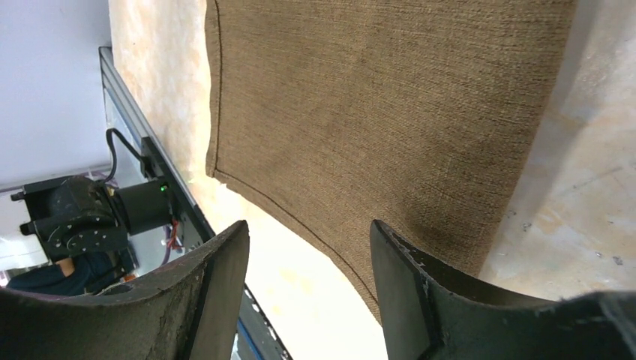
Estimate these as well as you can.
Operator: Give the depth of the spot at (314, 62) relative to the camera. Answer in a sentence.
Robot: The estimated depth of the spot at (314, 62) from the camera is 18.7 centimeters.
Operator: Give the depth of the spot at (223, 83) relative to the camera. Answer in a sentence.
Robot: The estimated depth of the spot at (223, 83) from the camera is 26.7 centimeters.
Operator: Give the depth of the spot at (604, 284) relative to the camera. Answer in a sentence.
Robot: The estimated depth of the spot at (604, 284) from the camera is 11.3 centimeters.
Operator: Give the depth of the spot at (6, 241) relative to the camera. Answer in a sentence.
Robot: The estimated depth of the spot at (6, 241) from the camera is 30.8 centimeters.
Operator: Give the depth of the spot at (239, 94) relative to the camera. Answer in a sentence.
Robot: The estimated depth of the spot at (239, 94) from the camera is 25.4 centimeters.
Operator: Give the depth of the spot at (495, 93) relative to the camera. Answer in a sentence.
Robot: The estimated depth of the spot at (495, 93) from the camera is 11.4 centimeters.
